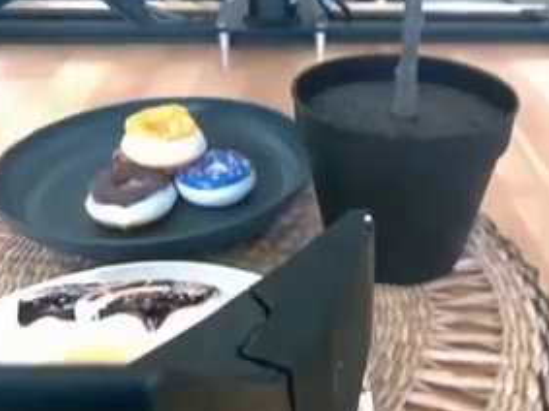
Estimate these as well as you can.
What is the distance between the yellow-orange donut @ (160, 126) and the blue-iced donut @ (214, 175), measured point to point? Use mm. 45
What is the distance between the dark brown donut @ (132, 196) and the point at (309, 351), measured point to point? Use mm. 332
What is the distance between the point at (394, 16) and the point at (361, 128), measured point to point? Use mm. 481
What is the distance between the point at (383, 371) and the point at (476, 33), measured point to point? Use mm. 544
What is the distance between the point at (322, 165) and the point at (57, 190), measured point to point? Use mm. 186
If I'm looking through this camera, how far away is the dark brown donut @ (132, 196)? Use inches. 15.4
